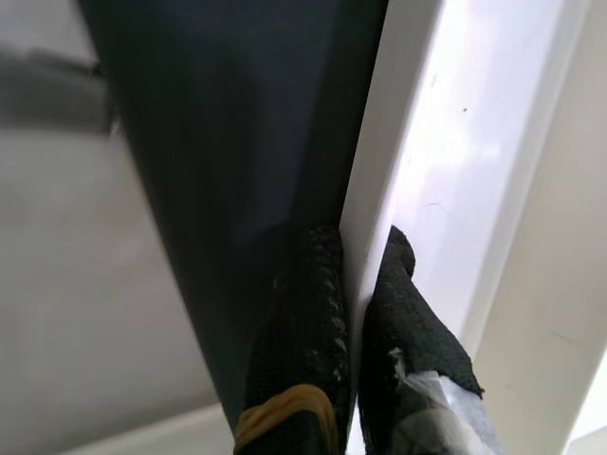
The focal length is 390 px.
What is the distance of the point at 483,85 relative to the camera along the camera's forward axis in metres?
0.116

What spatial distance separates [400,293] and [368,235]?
12 mm

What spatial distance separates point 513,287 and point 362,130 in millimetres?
110

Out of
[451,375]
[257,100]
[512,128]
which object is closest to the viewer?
[451,375]

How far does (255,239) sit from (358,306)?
34 mm

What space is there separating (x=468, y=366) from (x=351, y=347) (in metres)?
0.020

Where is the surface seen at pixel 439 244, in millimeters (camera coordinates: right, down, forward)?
(45, 6, 126)

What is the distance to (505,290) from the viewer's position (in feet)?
0.502

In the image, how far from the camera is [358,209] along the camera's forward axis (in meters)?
0.075

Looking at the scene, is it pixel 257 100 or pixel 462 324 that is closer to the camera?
pixel 257 100

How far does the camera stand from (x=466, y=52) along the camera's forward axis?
111mm

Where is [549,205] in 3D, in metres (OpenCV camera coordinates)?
(0.088, -0.008, 0.136)

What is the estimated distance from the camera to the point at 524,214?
143 mm

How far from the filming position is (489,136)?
0.124m

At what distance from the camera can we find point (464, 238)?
13.1 cm

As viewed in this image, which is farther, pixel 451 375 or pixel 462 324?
pixel 462 324

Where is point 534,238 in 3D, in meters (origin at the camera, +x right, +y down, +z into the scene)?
(0.086, 0.004, 0.142)

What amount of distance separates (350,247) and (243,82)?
4.3cm

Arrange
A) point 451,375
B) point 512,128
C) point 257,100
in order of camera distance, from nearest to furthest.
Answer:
point 451,375 < point 257,100 < point 512,128

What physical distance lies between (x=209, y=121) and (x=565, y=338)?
14.4 centimetres

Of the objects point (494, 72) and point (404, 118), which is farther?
point (494, 72)

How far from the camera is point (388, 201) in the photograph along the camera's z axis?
6.6cm

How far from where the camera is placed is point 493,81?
118 millimetres
